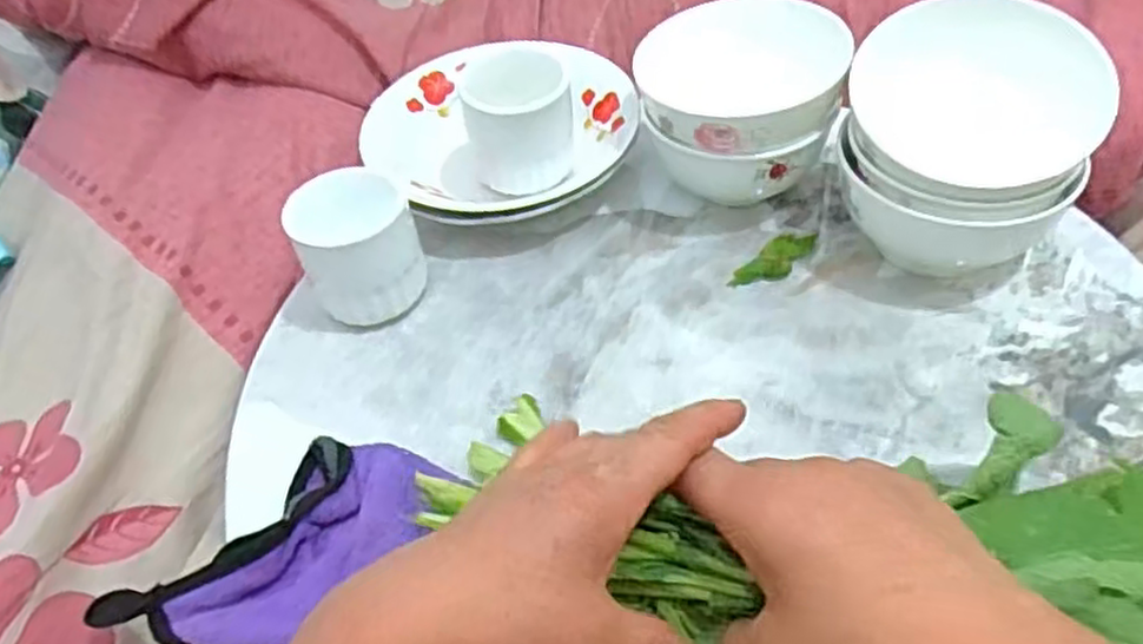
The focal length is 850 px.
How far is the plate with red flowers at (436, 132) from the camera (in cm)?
56.2
